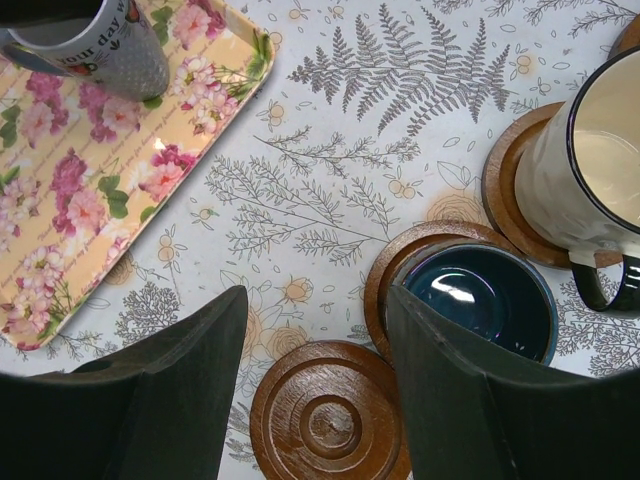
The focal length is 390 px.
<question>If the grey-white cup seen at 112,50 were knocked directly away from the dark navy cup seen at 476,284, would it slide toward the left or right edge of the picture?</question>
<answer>Left.</answer>
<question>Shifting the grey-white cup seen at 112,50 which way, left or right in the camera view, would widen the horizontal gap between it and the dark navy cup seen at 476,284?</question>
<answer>Left.</answer>
